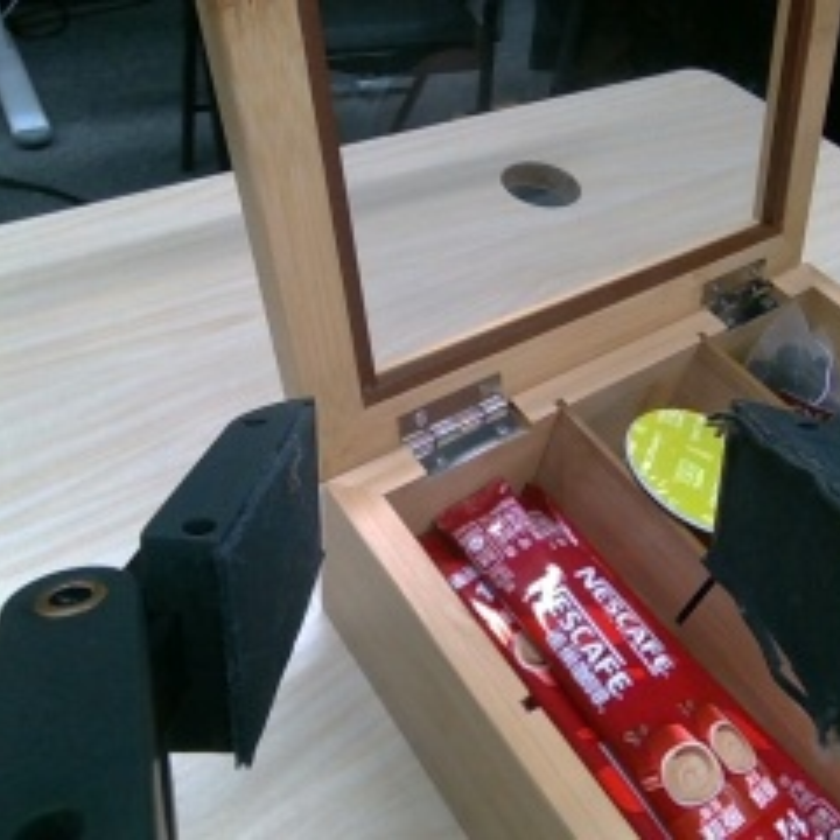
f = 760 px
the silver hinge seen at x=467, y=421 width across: 0.7 in
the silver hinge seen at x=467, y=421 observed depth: 9.2 in
